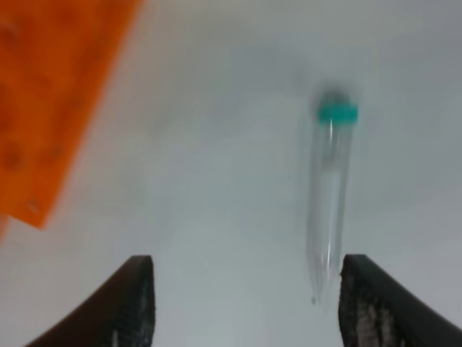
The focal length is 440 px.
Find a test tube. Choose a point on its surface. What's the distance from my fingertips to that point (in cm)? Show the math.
Where the fingertips would meet: pixel (241, 283), depth ≈ 12.0 cm
Test tube: pixel (328, 195), depth ≈ 25.3 cm
Ahead = object depth - fingertip depth = 25.3 - 12.0 = 13.3 cm
Right of the fingertips ≈ 5.3 cm
Down from the fingertips ≈ -1.8 cm
Distance = √(ahead² + right² + down²) = √(13.3² + 5.3² + (-1.8)²) = 14.4 cm
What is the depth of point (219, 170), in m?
0.255
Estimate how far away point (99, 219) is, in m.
0.261
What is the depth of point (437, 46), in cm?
24.6
